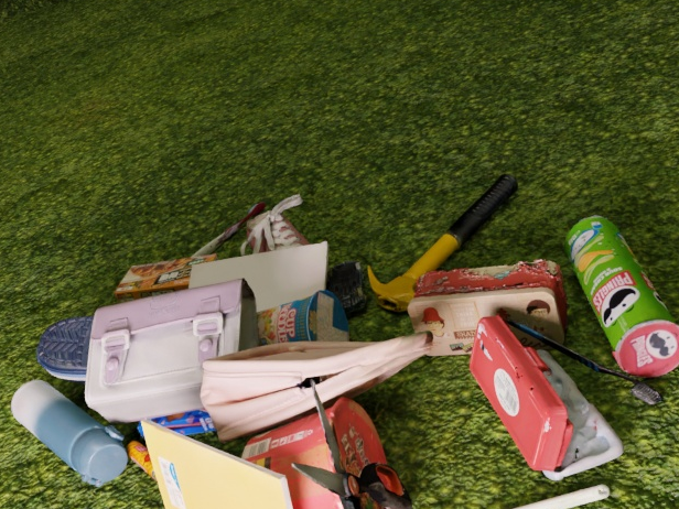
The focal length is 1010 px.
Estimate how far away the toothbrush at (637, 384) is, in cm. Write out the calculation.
Edge pixels: (503, 315), (660, 403)
Actual size across the line of sight: about 18.9 cm
Size in the image = sqrt((660 - 503)^2 + (403 - 315)^2) = 180 px
Distance from the camera = focal length * actual size / size in the image = 1010 * 18.9 / 180 = 106.0 cm
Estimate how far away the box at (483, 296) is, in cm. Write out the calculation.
Edge pixels: (408, 314), (566, 298)
Actual size across the line of sight: about 18.3 cm
Size in the image = sqrt((566 - 408)^2 + (314 - 298)^2) = 159 px
Distance from the camera = focal length * actual size / size in the image = 1010 * 18.3 / 159 = 116.2 cm
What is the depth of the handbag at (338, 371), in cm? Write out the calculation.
Edge pixels: (202, 405), (432, 340)
Actual size across the line of sight: about 25.1 cm
Size in the image = sqrt((432 - 202)^2 + (405 - 340)^2) = 239 px
Distance from the camera = focal length * actual size / size in the image = 1010 * 25.1 / 239 = 106.1 cm
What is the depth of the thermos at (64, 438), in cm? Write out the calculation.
Edge pixels: (21, 386), (120, 474)
Actual size across the line of sight: about 16.5 cm
Size in the image = sqrt((120 - 21)^2 + (474 - 386)^2) = 132 px
Distance from the camera = focal length * actual size / size in the image = 1010 * 16.5 / 132 = 126.2 cm
